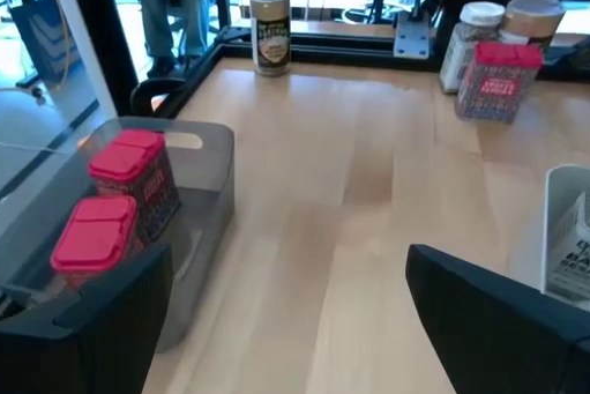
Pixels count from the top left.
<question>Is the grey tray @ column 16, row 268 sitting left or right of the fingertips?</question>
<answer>left</answer>
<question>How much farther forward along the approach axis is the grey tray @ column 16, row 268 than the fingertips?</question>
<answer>roughly 145 mm</answer>
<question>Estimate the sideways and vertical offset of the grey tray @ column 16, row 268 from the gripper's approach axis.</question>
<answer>left 183 mm; down 90 mm</answer>
